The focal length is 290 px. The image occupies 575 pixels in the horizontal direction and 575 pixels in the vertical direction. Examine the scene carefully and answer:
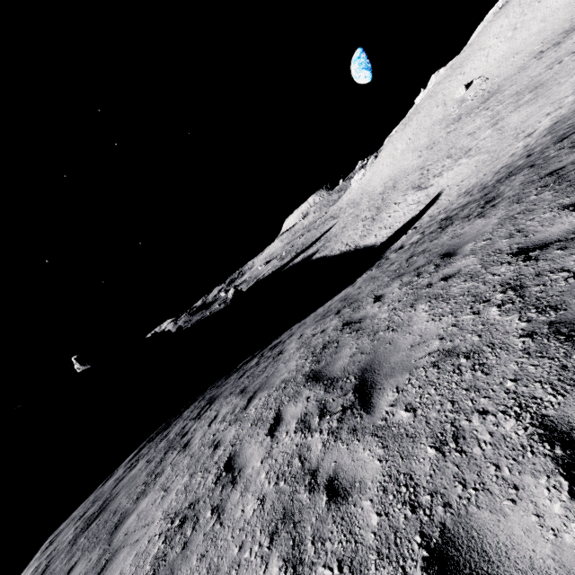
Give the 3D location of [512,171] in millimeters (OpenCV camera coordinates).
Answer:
(8709, -4502, 11125)

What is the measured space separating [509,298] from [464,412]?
173 cm

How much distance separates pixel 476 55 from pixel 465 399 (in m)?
79.1

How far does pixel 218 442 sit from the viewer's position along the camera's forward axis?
20.7 feet

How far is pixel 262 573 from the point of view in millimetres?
2676

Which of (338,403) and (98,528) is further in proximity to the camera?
(98,528)

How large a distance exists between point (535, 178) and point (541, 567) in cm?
852

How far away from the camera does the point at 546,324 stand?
108 inches

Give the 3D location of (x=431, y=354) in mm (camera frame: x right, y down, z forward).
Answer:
(1802, 836, 3592)

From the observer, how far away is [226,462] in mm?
5152

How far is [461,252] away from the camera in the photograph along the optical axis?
5930 millimetres

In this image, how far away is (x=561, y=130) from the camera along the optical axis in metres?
11.0

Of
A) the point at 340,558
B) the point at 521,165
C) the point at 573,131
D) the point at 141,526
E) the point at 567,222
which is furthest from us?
the point at 521,165

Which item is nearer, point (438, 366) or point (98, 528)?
point (438, 366)

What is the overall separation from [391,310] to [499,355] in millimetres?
3208

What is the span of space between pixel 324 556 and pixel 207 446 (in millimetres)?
4951

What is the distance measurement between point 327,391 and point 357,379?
61cm

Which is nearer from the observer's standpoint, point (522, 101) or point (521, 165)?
point (521, 165)

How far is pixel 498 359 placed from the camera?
9.14 feet

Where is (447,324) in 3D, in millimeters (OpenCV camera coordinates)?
(2182, 507, 3912)

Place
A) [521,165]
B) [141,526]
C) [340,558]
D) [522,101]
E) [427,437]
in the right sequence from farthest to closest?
1. [522,101]
2. [521,165]
3. [141,526]
4. [427,437]
5. [340,558]

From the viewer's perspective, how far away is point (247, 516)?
3.52 meters

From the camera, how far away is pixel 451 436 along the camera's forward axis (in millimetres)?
2484
